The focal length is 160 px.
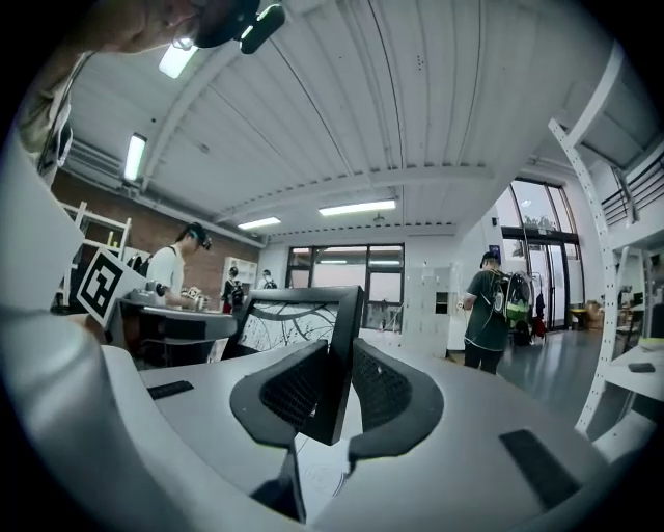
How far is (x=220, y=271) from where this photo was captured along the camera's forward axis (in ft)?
12.373

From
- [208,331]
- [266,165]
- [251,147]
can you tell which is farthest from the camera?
[266,165]

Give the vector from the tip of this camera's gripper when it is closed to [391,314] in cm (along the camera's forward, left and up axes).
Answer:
(348.7, -125.6, -113.7)

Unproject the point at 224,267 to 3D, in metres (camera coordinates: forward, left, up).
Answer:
(3.881, 3.276, -0.074)

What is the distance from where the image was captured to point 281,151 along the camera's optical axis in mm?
1689

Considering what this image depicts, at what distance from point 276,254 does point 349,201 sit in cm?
319.8

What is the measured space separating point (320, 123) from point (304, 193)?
117.5cm

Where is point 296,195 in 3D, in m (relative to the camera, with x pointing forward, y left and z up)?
(2.432, 0.724, 1.147)

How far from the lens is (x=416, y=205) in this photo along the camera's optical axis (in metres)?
2.666

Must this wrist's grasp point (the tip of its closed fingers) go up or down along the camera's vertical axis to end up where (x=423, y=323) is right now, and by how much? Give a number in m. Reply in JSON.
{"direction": "down", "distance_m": 1.067}

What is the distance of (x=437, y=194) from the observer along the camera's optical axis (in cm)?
224.4

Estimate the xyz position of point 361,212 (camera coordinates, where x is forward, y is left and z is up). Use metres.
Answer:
(3.206, -0.460, 1.109)

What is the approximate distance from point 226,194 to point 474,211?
473.0 cm

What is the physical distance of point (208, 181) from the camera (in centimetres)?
216.1

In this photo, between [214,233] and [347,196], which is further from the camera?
[214,233]

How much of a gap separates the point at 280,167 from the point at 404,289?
3522 millimetres

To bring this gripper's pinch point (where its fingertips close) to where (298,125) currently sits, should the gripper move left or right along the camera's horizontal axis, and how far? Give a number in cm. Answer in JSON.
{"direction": "left", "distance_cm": 43.9}

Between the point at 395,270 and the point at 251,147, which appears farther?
the point at 395,270

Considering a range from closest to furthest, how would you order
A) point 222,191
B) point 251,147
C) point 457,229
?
point 251,147 < point 222,191 < point 457,229

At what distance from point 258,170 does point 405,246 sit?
3.361 m

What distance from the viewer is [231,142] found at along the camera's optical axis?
146.6 centimetres

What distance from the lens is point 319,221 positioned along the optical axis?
3835 millimetres

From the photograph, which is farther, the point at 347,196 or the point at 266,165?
the point at 347,196

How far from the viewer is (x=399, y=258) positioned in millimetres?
3769

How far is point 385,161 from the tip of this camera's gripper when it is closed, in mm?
2247

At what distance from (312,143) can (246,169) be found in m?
1.196

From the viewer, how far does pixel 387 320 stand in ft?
11.795
